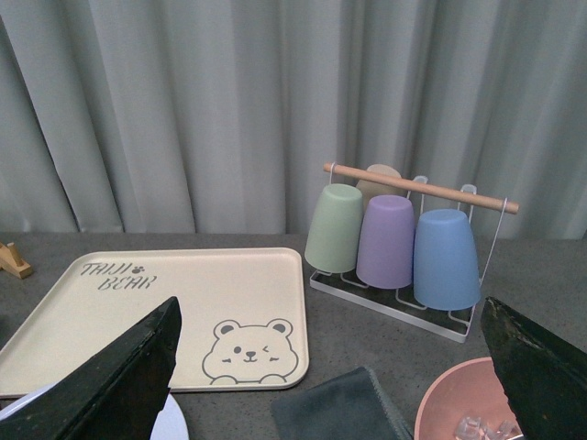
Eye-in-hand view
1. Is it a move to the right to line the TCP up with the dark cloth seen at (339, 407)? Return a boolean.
true
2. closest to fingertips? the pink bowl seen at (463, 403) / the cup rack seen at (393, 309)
the pink bowl
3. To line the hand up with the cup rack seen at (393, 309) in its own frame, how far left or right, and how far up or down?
right: 12.7 cm, down: 28.3 cm
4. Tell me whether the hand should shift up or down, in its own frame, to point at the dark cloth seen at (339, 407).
down
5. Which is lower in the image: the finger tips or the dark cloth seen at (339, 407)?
the dark cloth seen at (339, 407)
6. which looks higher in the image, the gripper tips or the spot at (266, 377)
the gripper tips
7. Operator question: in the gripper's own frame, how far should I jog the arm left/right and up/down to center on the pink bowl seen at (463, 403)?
right: 14.5 cm, down: 23.5 cm
